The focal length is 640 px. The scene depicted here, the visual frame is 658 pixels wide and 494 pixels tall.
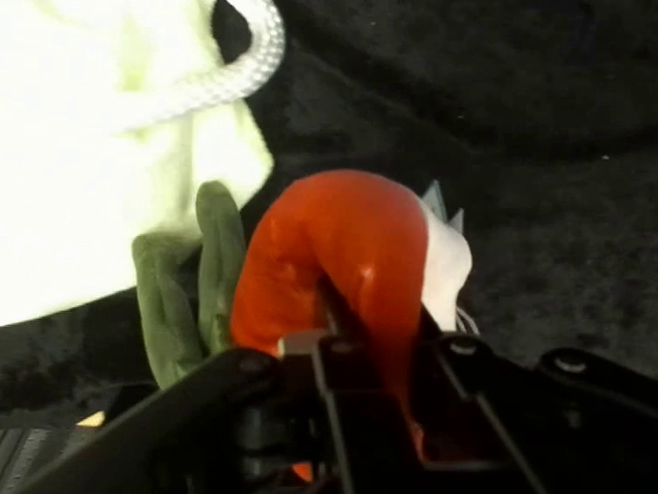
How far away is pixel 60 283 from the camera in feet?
0.894

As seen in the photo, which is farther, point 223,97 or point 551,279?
point 551,279

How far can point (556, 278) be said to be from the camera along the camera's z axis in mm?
317

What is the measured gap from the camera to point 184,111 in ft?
0.779

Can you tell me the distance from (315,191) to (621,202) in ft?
0.621

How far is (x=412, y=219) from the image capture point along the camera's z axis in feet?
0.500

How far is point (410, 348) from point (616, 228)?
20.0 cm

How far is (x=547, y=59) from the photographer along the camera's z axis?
280mm

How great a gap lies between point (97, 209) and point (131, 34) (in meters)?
0.072

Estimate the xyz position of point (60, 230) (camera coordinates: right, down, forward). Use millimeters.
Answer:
(-114, -7, 260)

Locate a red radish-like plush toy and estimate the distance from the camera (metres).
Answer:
(352,221), 0.151 metres

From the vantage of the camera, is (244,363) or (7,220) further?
(7,220)

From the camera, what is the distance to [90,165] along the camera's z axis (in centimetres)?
24.6

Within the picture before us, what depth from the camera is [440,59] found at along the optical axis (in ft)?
0.924

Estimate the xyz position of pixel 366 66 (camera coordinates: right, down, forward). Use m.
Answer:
(0.016, -0.080, 0.284)

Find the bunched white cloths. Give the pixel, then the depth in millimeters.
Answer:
(22, 203), 255 millimeters

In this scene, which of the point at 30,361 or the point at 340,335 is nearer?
the point at 340,335

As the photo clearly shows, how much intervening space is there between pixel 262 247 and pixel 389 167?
0.140 meters

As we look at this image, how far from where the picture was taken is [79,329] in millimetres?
338
